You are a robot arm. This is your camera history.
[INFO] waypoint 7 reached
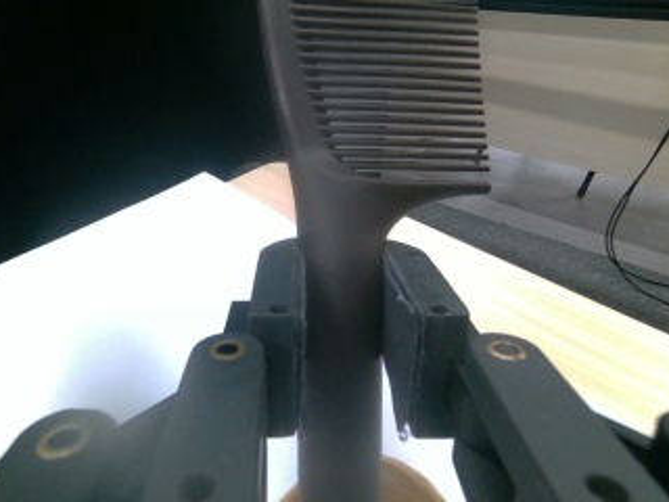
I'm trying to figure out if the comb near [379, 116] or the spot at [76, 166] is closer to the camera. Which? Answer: The comb near [379, 116] is in front.
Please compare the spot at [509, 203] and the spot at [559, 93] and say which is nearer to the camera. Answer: the spot at [559, 93]
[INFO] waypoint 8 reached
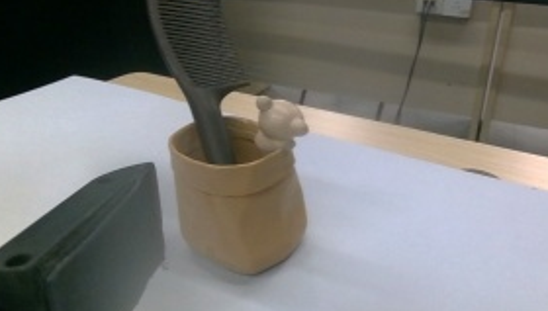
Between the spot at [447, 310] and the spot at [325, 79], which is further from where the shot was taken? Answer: The spot at [325, 79] is the more distant one.
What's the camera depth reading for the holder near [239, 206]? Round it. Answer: Looks like 25cm.
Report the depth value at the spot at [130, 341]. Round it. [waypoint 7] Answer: 31cm from the camera.
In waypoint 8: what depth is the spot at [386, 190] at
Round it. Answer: 34cm or so.
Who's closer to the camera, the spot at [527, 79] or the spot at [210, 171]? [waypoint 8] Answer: I'd say the spot at [210, 171].
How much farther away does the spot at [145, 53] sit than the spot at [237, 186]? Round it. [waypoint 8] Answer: The gap is 111cm.
